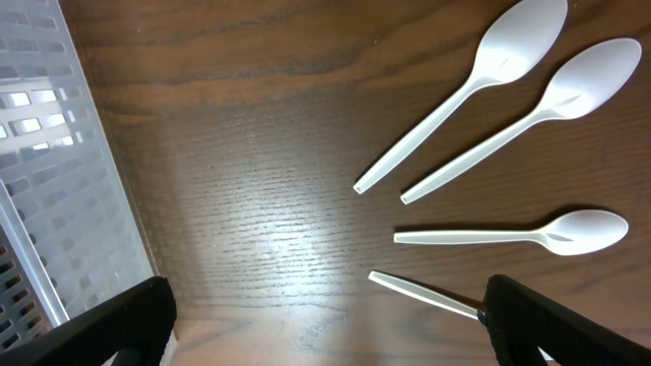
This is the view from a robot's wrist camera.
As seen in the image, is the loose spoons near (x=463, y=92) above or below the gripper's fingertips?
above

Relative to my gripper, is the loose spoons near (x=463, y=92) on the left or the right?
right

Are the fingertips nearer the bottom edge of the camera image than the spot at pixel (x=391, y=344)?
no

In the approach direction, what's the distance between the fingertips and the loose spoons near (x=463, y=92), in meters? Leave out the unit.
0.142

